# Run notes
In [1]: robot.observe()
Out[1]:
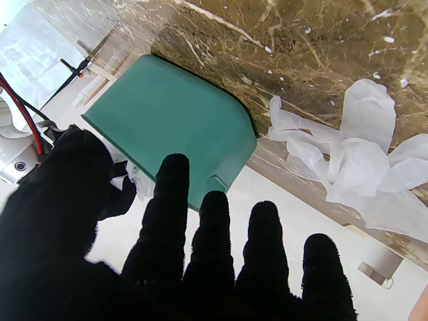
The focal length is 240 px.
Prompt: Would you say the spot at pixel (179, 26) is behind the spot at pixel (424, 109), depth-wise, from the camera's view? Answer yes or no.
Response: yes

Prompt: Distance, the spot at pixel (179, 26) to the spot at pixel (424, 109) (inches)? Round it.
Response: About 9 inches apart.

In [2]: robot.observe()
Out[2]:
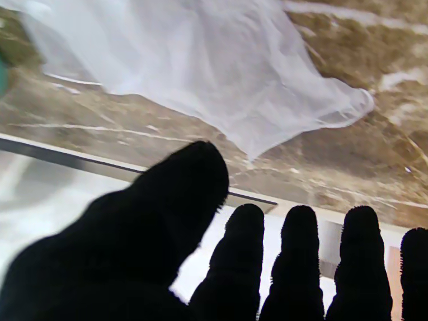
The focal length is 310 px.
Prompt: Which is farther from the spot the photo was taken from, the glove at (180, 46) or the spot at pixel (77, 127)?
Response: The spot at pixel (77, 127) is more distant.

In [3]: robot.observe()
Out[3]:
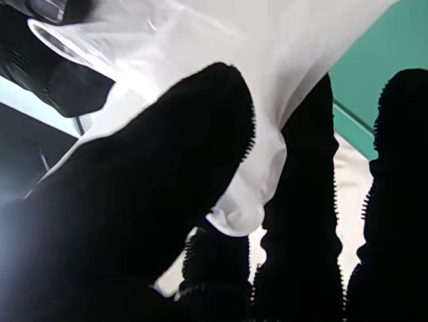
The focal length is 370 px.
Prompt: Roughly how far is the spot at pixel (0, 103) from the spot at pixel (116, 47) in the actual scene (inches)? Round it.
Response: About 142 inches apart.

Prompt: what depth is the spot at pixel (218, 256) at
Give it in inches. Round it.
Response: Roughly 5 inches from the viewpoint.

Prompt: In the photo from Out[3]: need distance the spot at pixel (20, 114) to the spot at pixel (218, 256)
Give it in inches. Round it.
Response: Straight line: 146 inches.

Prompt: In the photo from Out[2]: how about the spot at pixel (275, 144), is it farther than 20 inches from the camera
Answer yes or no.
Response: no

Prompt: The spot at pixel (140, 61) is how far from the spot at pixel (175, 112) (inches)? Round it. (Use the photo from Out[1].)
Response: Around 5 inches.

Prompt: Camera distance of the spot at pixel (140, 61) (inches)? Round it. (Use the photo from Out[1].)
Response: The camera is 15 inches from the spot at pixel (140, 61).

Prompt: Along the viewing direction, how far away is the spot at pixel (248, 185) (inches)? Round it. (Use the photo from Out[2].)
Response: Roughly 14 inches.

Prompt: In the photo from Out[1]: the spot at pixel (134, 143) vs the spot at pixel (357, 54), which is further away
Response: I think the spot at pixel (134, 143).

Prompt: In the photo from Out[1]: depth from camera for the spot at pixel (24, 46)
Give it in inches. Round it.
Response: 84 inches from the camera.

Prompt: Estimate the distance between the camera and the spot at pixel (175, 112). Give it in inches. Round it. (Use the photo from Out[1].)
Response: The spot at pixel (175, 112) sits about 12 inches away.

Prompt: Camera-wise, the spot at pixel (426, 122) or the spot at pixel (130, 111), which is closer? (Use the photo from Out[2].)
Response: The spot at pixel (426, 122) is closer.

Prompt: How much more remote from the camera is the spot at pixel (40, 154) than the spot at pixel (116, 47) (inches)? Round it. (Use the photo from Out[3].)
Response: I'd say 128 inches.

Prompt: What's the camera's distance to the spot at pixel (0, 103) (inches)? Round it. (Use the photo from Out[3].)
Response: About 131 inches from the camera.

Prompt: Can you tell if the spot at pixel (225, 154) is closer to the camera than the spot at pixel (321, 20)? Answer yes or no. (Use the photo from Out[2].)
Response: no

